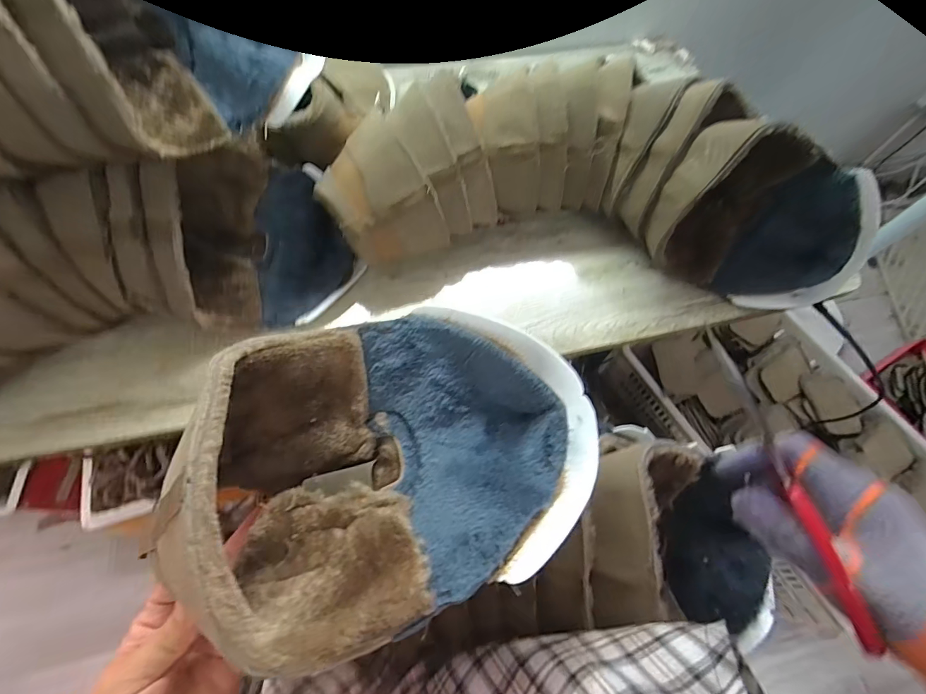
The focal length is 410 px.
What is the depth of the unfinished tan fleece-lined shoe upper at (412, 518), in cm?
24.8
